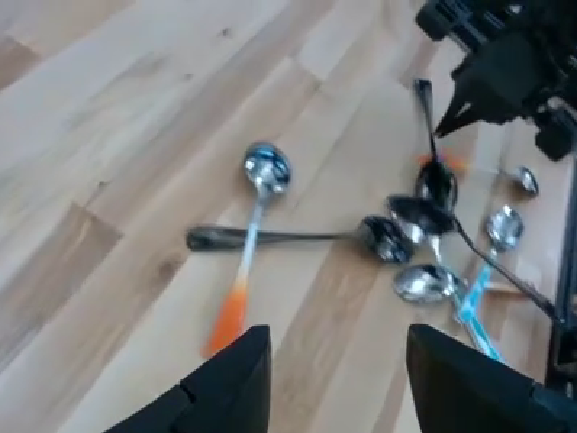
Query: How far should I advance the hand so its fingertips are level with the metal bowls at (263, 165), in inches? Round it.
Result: 12
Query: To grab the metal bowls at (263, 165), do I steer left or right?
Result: left
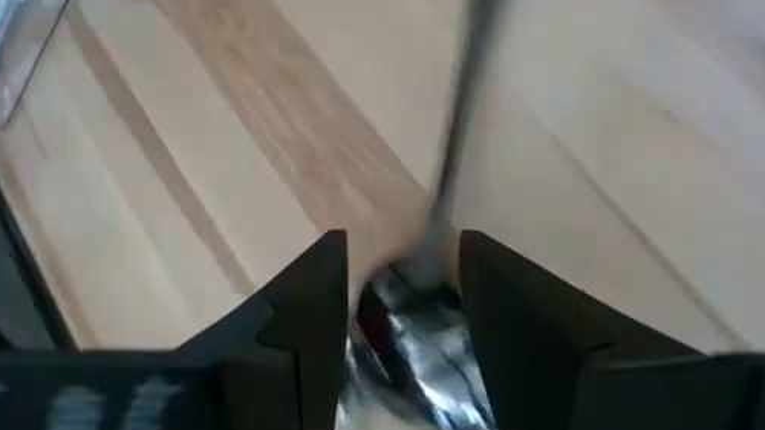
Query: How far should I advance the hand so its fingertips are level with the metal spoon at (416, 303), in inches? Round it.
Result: 2
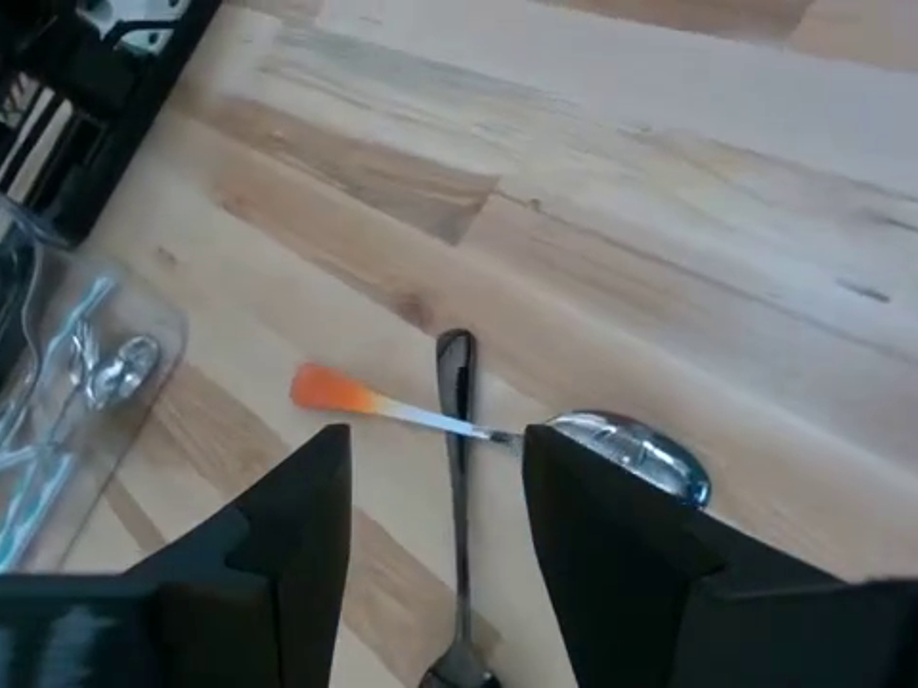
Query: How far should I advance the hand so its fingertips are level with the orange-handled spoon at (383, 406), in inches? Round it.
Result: 7
